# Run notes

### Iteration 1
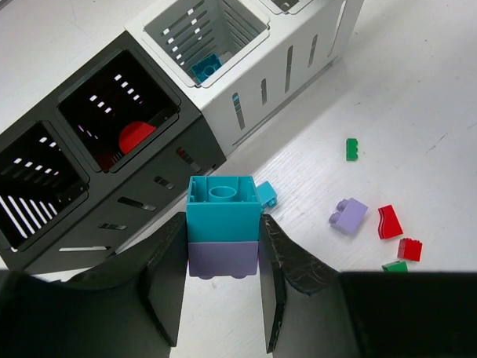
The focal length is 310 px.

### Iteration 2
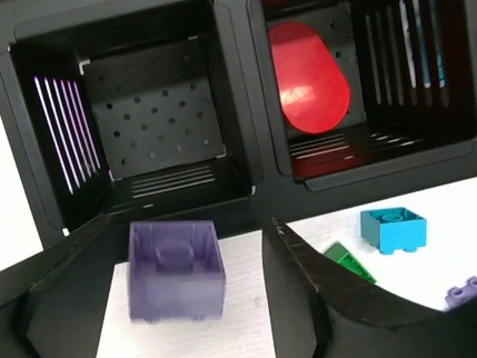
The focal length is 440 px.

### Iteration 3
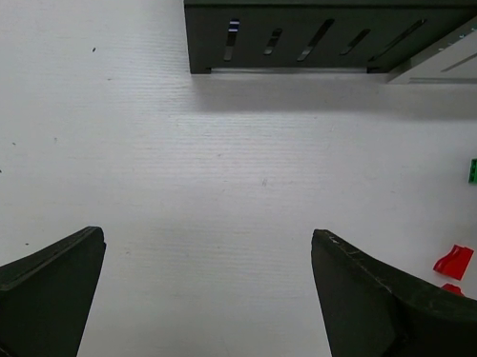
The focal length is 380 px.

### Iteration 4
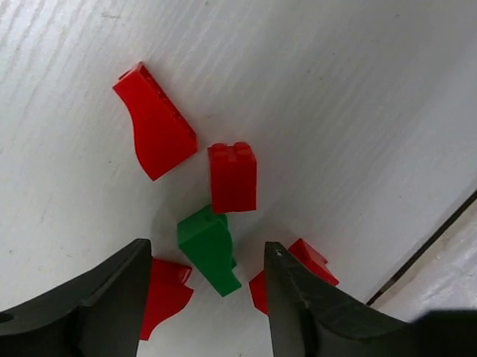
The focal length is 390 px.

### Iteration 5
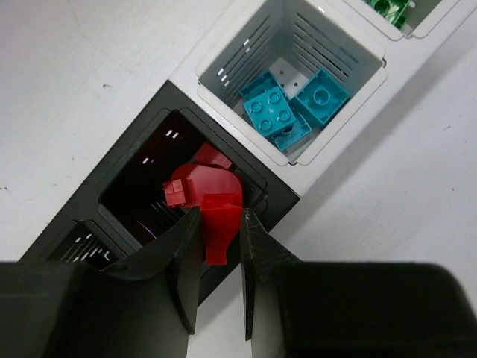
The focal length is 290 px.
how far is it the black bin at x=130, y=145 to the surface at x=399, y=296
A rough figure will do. ~17 cm
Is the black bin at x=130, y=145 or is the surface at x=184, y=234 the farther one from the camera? The black bin at x=130, y=145
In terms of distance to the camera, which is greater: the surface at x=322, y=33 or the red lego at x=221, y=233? The surface at x=322, y=33
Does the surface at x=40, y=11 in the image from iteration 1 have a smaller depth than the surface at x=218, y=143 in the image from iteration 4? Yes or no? No
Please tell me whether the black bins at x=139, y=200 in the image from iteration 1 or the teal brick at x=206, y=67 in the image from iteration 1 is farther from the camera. The teal brick
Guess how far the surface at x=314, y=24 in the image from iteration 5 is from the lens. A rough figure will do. ~18 cm
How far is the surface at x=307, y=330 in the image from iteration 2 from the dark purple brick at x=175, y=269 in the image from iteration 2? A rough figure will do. ~7 cm
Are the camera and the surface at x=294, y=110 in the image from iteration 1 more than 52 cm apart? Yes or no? No
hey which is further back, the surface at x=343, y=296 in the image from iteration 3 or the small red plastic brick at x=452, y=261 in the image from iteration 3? The small red plastic brick at x=452, y=261 in the image from iteration 3
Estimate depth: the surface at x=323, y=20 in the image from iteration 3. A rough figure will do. ~25 cm
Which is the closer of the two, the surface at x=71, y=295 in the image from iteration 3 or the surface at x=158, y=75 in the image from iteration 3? The surface at x=71, y=295 in the image from iteration 3
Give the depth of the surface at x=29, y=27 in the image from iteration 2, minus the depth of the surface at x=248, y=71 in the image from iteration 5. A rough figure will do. -8 cm
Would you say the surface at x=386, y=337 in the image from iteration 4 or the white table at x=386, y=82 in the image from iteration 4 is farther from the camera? The white table at x=386, y=82 in the image from iteration 4
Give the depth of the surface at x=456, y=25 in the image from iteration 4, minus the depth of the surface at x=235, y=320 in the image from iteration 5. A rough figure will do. -17 cm
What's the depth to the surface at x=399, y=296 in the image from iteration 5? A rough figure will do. ~3 cm
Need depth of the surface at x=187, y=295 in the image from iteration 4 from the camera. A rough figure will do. ~15 cm
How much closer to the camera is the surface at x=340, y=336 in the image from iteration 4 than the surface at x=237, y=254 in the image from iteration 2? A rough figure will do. 26 cm
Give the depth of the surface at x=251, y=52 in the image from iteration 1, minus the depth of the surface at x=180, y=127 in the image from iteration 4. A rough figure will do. 12 cm
